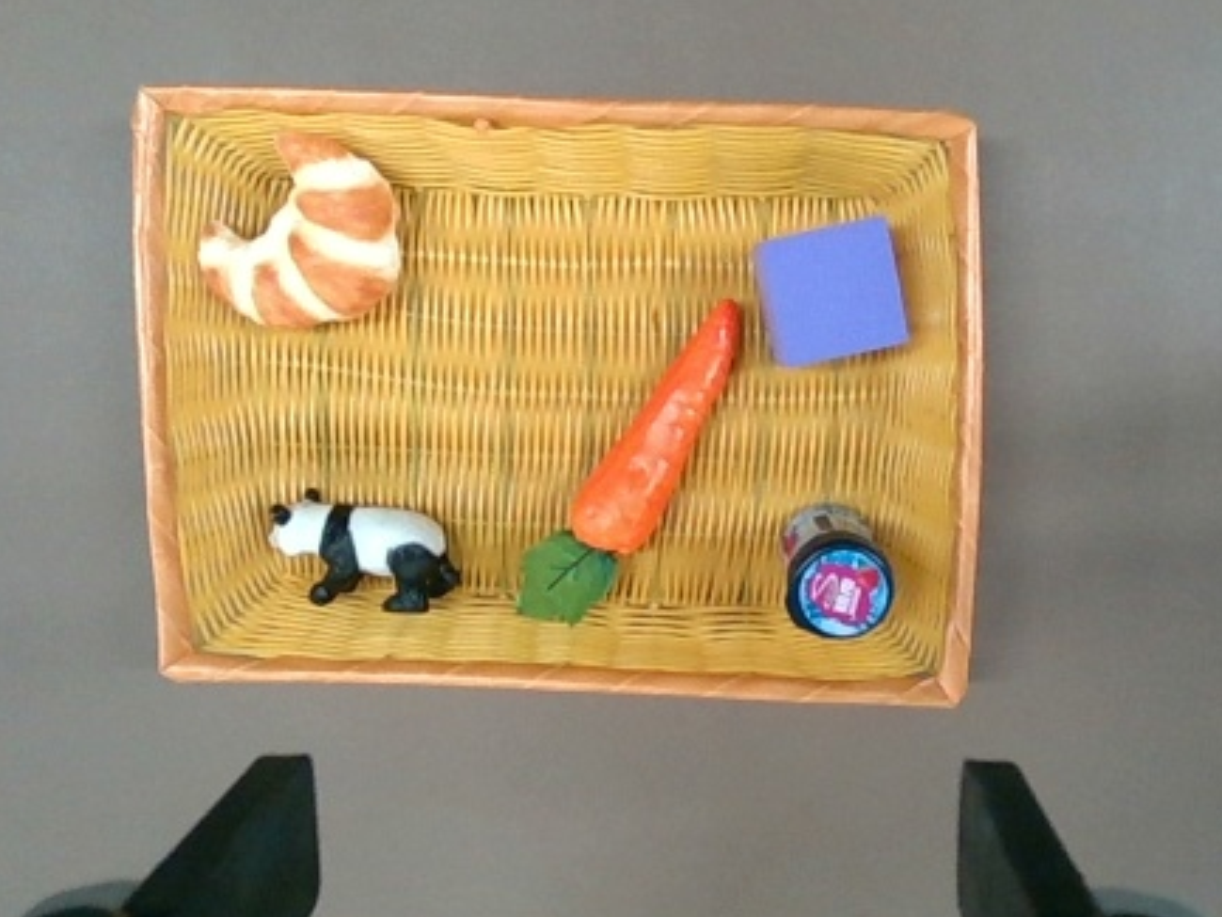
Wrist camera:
> How broad is the basket at (574, 232)? Tell me briefly.
Best guess: 27.7 centimetres.
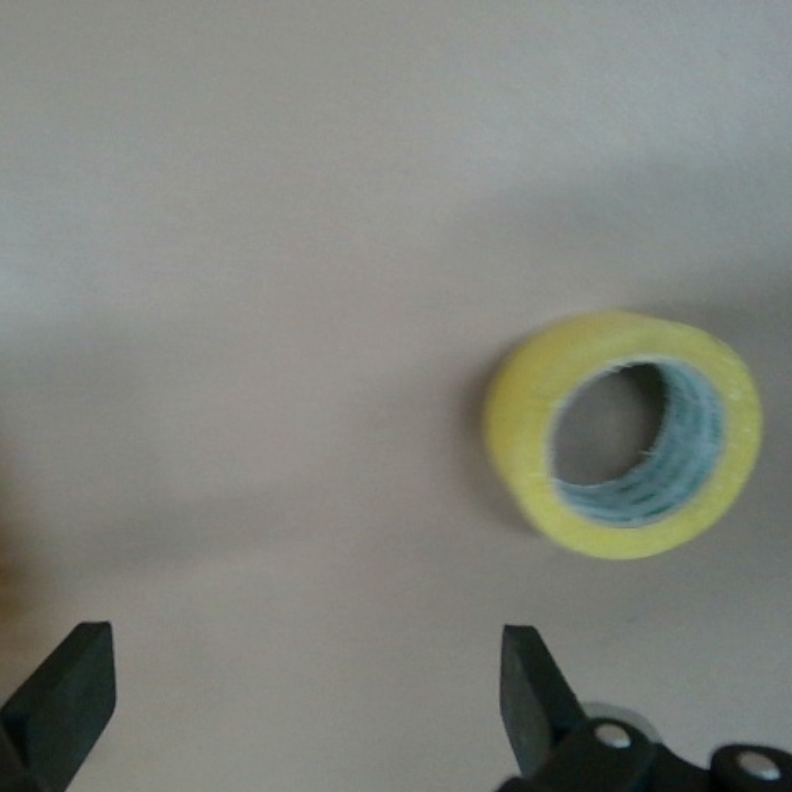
> How broad is the tape at (639, 514)? Tell me briefly.
Best guess: 10.9 centimetres.
